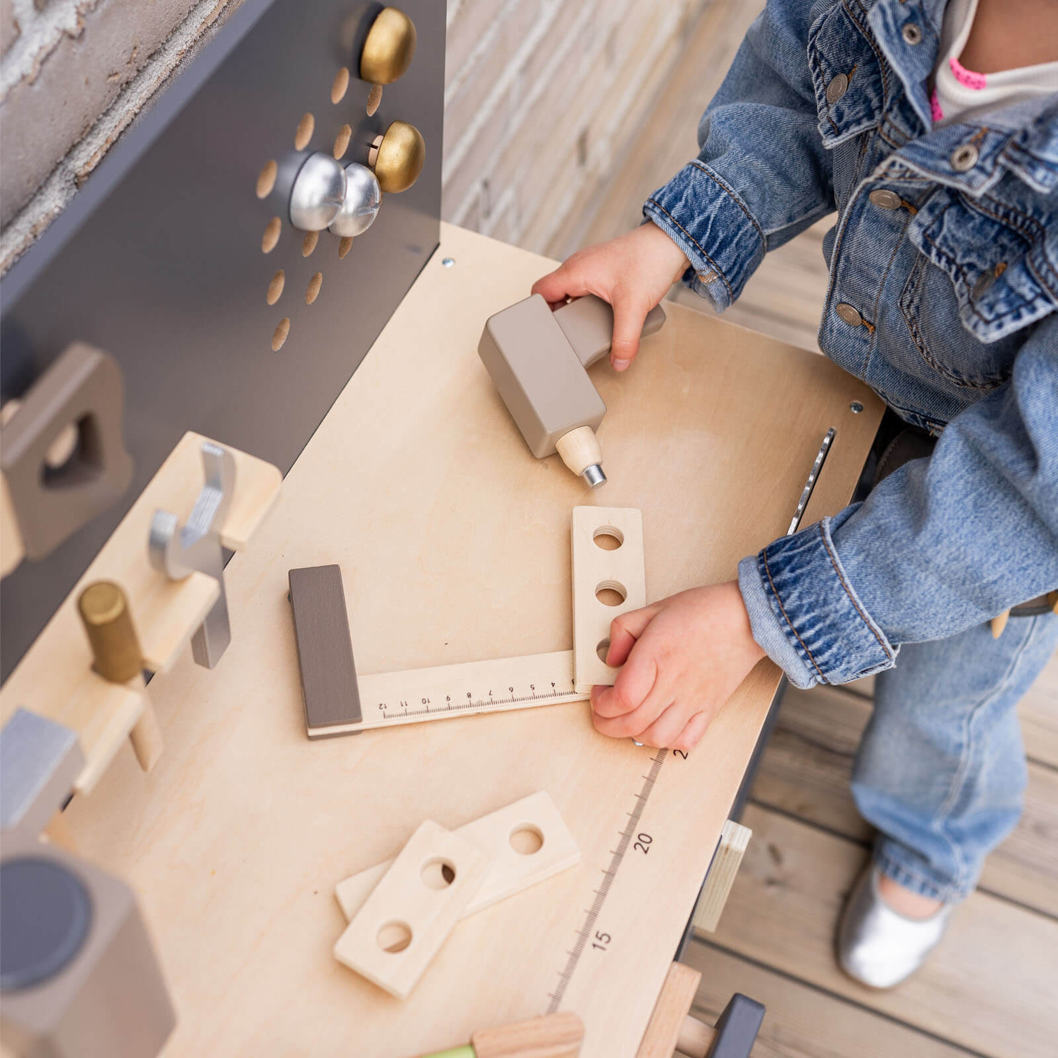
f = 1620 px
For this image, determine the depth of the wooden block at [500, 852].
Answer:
Roughly 28.9 inches.
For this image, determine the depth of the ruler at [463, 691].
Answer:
Roughly 30.6 inches.
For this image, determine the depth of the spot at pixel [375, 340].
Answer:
Roughly 35.9 inches.
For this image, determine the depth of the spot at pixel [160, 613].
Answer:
Roughly 26.0 inches.
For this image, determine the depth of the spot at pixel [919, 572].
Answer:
Roughly 31.6 inches.
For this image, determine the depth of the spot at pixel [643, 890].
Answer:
Roughly 28.9 inches.
